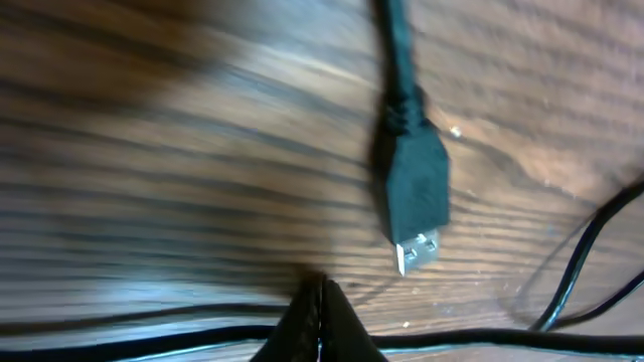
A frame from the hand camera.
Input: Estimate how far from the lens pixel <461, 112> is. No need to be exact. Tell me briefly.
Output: The distance between the lens and pixel <461, 112> is 8 centimeters.
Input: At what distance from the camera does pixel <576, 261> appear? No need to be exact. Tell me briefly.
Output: Pixel <576, 261> is at a depth of 16 centimeters.
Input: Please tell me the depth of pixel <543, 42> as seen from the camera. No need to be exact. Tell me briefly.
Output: Looking through the camera, pixel <543, 42> is about 8 centimeters away.
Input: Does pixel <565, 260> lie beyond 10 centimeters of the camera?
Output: Yep
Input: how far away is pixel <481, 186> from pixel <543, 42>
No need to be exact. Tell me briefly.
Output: Between pixel <543, 42> and pixel <481, 186>, the distance is 4 centimeters.
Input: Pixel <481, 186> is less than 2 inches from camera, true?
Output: Nope
